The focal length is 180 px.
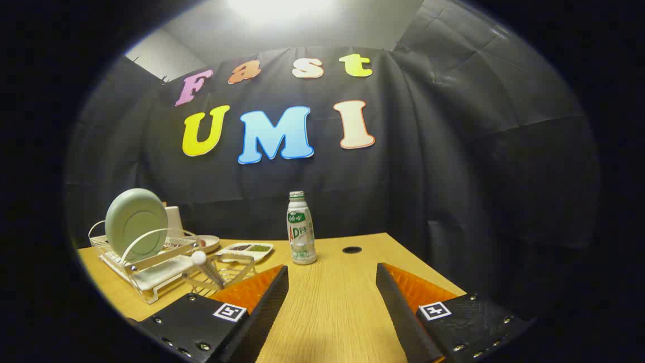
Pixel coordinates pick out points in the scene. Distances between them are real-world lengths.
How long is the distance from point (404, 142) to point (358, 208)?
0.428 m

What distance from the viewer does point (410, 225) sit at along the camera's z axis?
734 mm

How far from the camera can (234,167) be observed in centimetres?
78.0

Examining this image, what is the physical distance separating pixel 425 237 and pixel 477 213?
31.8cm

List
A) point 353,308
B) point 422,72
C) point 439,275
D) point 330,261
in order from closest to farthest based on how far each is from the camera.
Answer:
point 353,308, point 439,275, point 330,261, point 422,72

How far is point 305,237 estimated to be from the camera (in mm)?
387

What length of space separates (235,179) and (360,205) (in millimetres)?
570

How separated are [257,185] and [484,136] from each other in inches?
35.87

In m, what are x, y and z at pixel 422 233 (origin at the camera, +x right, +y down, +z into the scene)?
(0.450, 0.264, 0.711)

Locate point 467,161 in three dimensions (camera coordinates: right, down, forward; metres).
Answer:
(0.516, -0.096, 0.505)

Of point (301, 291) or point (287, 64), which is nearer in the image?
point (301, 291)

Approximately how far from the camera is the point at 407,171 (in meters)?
0.780

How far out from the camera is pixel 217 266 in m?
0.349

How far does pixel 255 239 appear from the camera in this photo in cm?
72.4

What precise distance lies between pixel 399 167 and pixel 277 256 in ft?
2.169

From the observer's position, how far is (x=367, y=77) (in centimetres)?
89.7

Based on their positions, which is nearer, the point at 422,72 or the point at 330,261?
the point at 330,261

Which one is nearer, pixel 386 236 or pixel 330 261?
pixel 330 261

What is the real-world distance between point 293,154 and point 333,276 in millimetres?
625

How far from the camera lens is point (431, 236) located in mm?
653

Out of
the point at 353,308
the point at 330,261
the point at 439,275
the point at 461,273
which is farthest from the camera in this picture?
the point at 461,273

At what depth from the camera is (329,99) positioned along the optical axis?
865 mm

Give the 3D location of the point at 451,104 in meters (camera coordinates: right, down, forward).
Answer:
(0.510, -0.377, 0.546)
